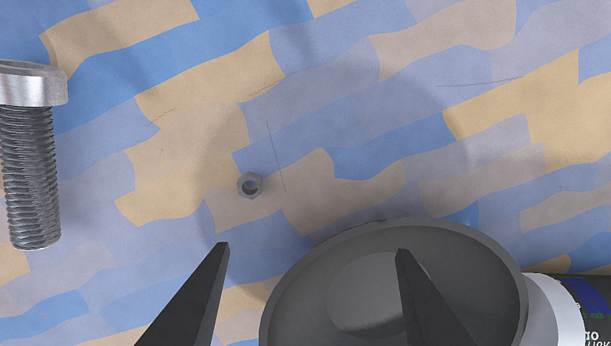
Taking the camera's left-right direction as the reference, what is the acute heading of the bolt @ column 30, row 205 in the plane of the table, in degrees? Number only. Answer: 79
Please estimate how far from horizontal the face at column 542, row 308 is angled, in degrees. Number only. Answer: 90
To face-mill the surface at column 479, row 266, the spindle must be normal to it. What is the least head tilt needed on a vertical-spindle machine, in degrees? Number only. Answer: 42
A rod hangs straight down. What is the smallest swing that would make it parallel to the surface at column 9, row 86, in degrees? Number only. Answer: 66
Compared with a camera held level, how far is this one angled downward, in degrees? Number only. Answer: 70
